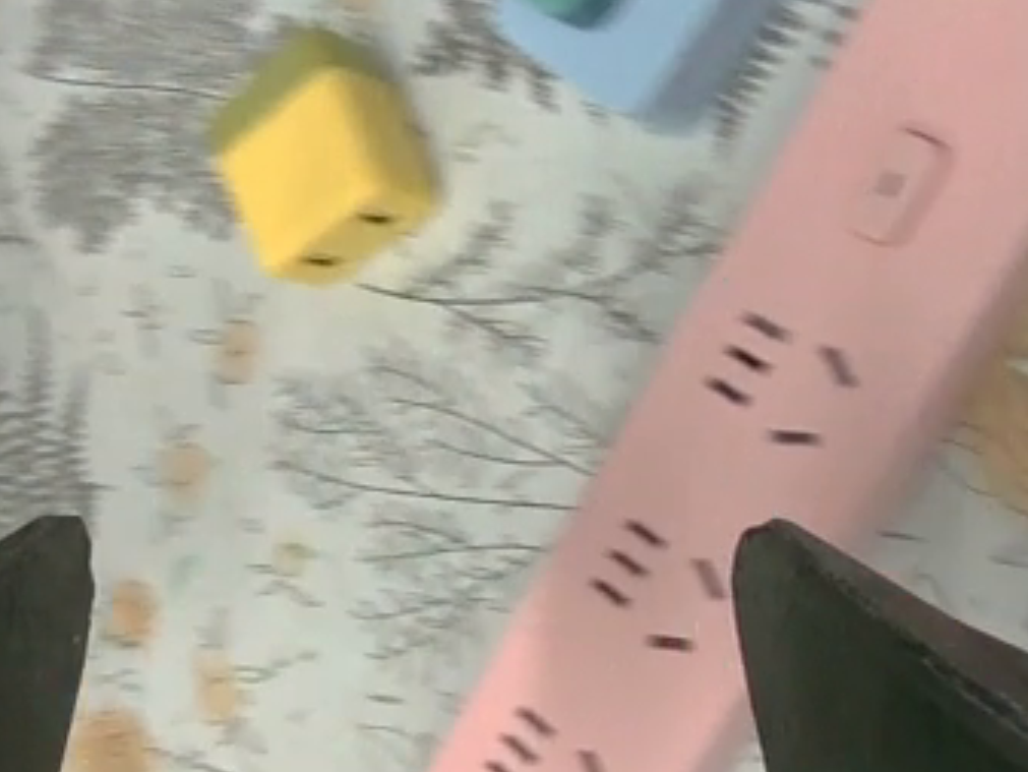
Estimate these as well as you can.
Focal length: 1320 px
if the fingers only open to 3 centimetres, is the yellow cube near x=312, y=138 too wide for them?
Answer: yes
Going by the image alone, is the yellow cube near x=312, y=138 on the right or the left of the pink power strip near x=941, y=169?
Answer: left
